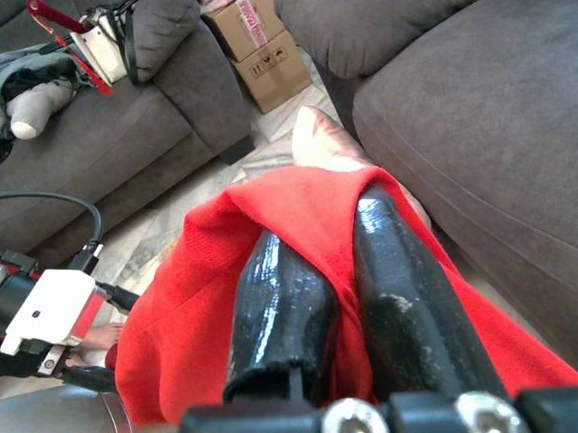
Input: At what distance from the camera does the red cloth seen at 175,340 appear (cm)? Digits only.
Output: 11.6
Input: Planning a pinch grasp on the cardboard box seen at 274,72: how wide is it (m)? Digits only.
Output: 0.230
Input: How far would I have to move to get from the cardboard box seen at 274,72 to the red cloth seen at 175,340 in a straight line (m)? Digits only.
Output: 1.401
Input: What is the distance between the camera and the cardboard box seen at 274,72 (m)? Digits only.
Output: 1.398
